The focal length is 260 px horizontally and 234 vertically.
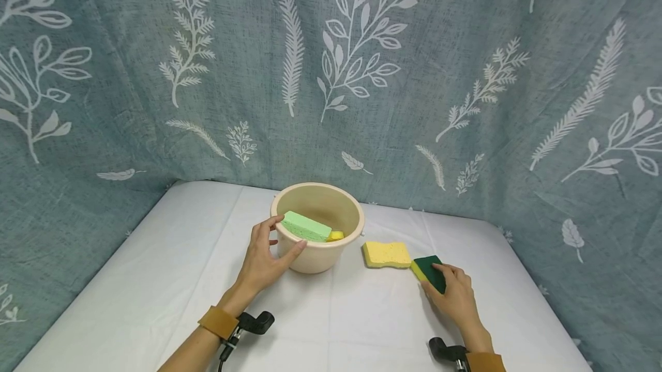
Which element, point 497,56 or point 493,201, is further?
point 493,201

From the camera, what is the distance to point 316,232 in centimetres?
52.5

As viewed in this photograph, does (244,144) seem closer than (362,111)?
No

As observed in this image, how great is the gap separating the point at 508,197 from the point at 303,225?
573 mm

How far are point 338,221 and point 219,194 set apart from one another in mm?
398

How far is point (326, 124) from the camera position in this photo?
0.614m

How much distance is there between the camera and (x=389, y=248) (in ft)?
2.097

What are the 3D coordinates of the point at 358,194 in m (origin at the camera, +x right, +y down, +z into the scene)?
(0.109, 0.032, 0.788)

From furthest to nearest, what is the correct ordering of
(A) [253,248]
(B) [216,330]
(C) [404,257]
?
1. (C) [404,257]
2. (A) [253,248]
3. (B) [216,330]

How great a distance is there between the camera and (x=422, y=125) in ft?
1.967

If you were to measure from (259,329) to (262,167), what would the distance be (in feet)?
1.494

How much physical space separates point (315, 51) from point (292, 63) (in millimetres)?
62

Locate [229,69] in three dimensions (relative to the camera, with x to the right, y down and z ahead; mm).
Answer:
(-193, -266, 527)

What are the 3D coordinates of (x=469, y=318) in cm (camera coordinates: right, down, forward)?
(26.5, 26.9, 46.3)

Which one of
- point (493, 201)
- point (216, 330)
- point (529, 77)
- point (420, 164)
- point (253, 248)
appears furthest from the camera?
point (493, 201)

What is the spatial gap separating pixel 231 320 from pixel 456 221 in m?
0.726

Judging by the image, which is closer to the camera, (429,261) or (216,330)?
(216,330)

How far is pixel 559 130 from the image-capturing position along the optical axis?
1.762 ft

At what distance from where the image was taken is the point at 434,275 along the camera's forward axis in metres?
0.597

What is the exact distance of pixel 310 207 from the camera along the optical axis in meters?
0.614

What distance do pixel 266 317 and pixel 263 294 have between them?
0.309 ft

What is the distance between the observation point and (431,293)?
1.814 feet

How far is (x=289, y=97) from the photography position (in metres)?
0.573
